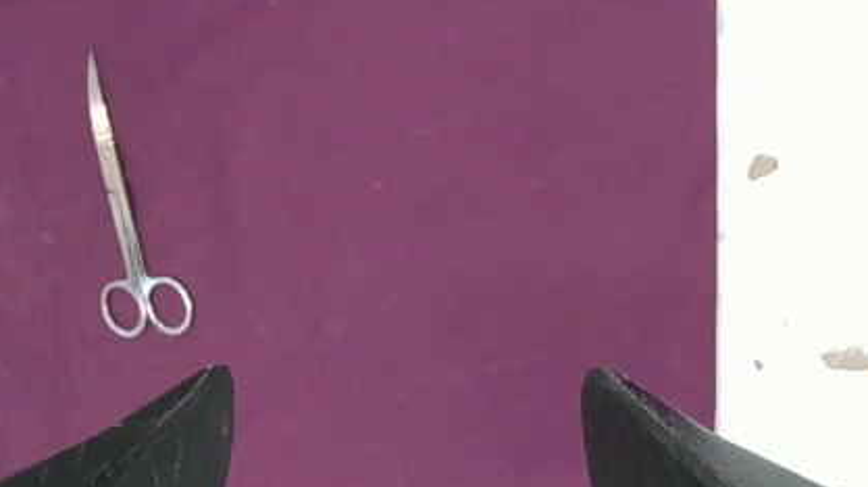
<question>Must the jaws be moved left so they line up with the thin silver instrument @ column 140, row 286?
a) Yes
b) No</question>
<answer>a</answer>
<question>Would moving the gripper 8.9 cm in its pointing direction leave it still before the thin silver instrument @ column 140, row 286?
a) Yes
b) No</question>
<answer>a</answer>
